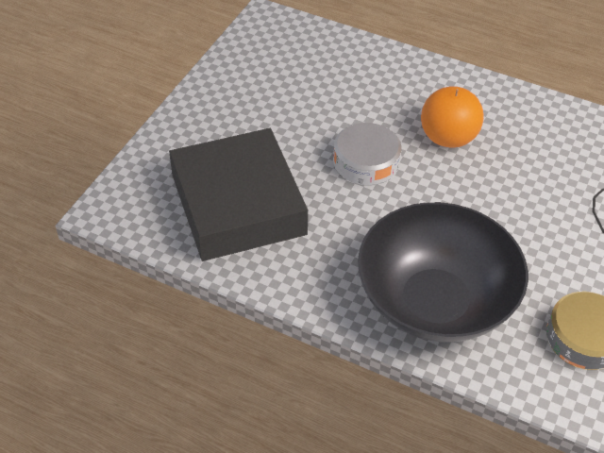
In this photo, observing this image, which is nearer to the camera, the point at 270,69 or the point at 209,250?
the point at 209,250

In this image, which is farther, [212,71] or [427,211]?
[212,71]

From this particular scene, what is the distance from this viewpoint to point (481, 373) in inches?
40.01

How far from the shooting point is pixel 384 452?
5.703 feet

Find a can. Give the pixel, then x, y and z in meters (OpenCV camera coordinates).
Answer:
(367, 154), at (0.082, -0.090, 1.177)

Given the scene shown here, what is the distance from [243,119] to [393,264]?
0.313 metres

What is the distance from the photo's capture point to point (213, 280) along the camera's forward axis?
1.091 metres

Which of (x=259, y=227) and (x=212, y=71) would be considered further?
(x=212, y=71)

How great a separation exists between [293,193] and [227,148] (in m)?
0.110

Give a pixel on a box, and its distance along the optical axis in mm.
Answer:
(238, 193), 1115 mm

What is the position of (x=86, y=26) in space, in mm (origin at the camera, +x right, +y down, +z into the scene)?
(-575, -532, 2525)

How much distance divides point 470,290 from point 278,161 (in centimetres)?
27.6

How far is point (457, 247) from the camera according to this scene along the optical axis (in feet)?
3.626

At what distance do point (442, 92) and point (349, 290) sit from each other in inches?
11.68

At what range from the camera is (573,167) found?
1.216 metres

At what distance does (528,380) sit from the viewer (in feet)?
3.317

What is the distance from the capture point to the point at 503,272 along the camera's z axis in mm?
1069

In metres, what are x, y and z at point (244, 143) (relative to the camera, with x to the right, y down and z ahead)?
(-0.071, -0.102, 1.169)

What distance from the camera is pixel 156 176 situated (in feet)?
3.925
